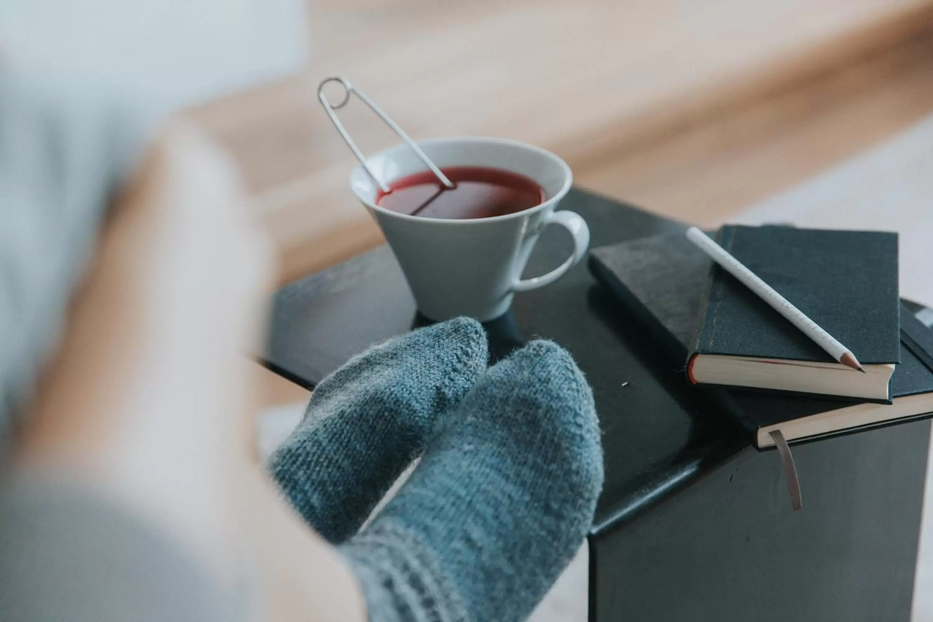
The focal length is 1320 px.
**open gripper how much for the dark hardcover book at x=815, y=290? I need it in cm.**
Approximately 9.3 centimetres.

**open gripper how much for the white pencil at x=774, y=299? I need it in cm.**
Approximately 0.6 centimetres.

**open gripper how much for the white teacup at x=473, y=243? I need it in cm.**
Approximately 10.6 centimetres.

